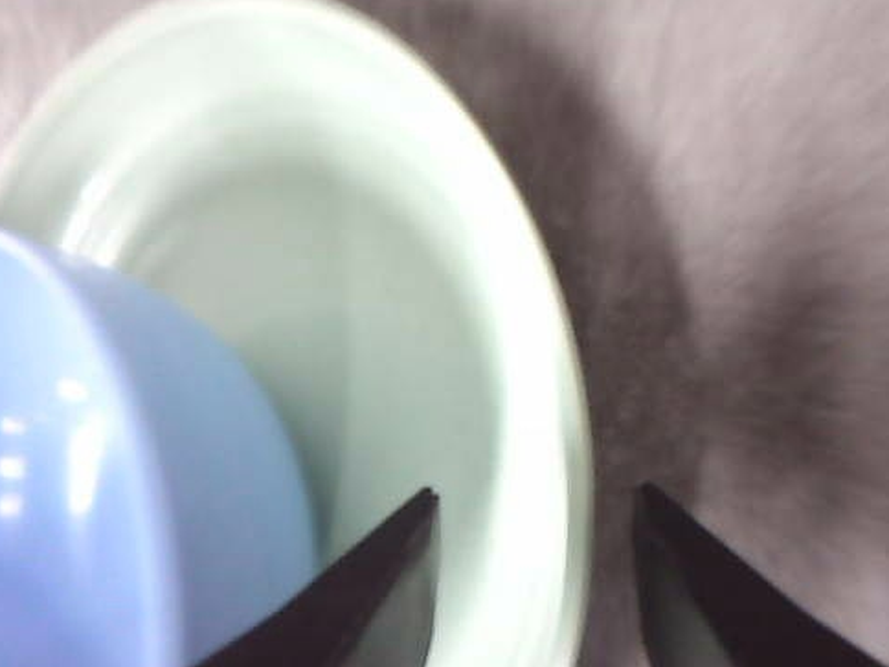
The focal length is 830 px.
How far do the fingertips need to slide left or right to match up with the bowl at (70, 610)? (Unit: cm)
Left 11.5 cm

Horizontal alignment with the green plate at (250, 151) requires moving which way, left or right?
Left

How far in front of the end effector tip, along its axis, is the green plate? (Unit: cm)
10.2 cm

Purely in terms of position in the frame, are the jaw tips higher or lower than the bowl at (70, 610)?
Higher

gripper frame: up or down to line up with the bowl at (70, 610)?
Down

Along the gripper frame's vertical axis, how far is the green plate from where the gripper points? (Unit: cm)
Up 3.6 cm

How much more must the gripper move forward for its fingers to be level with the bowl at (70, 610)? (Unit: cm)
6.2 cm

